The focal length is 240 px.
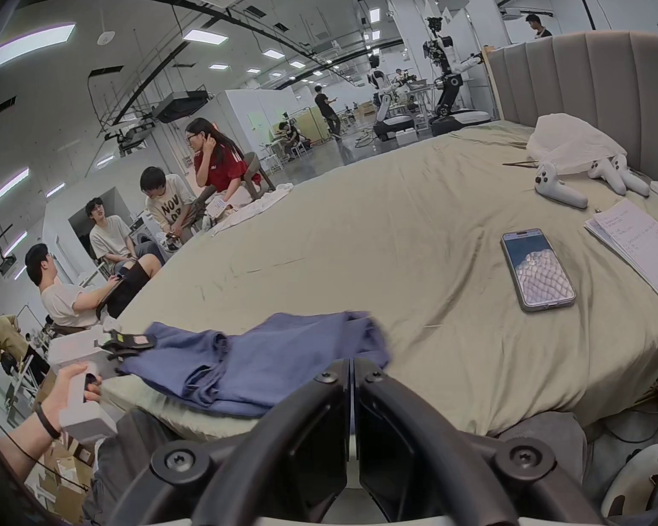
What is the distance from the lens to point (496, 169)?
0.484 meters

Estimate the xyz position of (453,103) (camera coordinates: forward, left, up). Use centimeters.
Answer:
(203.2, -133.0, 176.8)

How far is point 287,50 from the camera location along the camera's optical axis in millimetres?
5520

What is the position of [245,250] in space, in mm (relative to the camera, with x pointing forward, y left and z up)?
(734, 261, 38)

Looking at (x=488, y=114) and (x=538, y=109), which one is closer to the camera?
(x=538, y=109)

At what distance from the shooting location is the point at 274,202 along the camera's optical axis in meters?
1.086

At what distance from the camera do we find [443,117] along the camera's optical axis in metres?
2.107

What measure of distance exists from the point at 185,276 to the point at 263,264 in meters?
0.462

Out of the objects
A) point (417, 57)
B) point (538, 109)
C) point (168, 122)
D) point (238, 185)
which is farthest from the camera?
point (168, 122)

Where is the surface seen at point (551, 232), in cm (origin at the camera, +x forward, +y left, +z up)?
(26.5, -34.3, 4.6)

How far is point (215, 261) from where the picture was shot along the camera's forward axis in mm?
790

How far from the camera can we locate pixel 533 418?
13.0 centimetres

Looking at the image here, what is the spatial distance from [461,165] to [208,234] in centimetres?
124.8

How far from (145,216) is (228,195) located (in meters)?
1.592

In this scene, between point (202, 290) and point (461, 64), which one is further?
point (461, 64)

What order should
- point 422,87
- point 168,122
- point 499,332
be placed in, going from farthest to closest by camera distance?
point 168,122, point 422,87, point 499,332

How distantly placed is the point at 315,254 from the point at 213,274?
381mm

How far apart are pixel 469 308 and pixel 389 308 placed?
0.345 ft

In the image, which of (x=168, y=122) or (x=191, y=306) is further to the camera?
(x=168, y=122)

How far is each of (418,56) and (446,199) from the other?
18.967 ft

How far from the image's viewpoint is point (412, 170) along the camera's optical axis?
693 millimetres

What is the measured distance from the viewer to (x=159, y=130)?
18.779 feet

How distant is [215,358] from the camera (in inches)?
12.95
